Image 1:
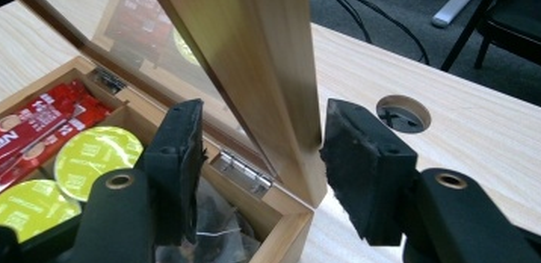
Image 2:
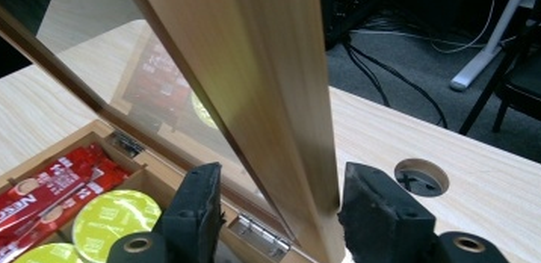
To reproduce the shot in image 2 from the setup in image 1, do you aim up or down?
up

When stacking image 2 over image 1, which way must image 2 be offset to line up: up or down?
up

